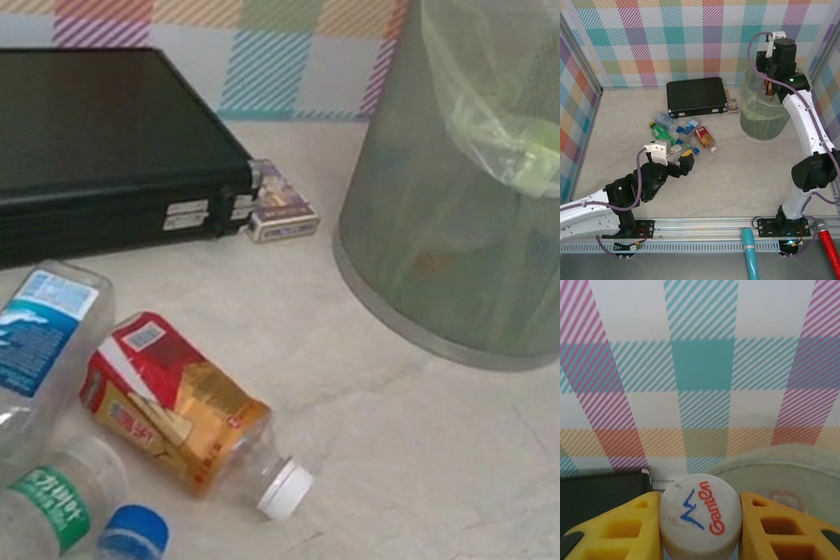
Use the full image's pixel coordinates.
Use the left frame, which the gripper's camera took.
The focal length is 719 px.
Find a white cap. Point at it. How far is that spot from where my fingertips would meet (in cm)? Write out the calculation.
Where the fingertips would meet: pixel (261, 518), depth ~ 9.3 cm
White cap: pixel (285, 492), depth ~ 36.3 cm
Forward = object depth - fingertip depth = 36.3 - 9.3 = 27.0 cm
Right of the fingertips ~ 1.4 cm
Down from the fingertips ~ 8.9 cm
Distance = sqrt(forward**2 + right**2 + down**2) = sqrt(27.0**2 + 1.4**2 + 8.9**2) = 28.5 cm
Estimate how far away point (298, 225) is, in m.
0.583
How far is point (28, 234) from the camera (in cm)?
46.1
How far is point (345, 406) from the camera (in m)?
0.463
